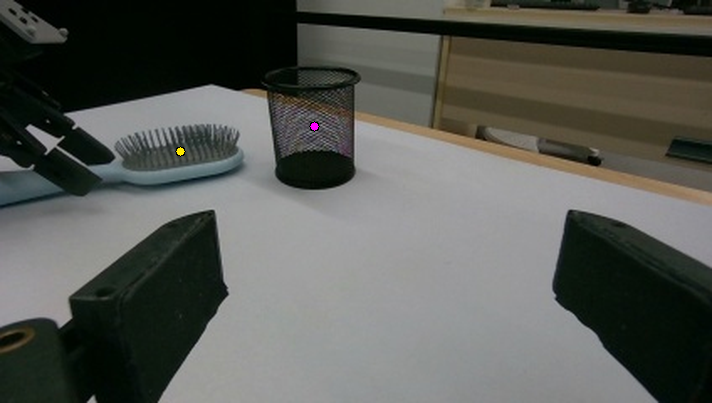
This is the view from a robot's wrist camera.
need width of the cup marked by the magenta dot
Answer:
3.0 inches
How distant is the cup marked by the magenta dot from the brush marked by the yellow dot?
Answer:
5.8 inches
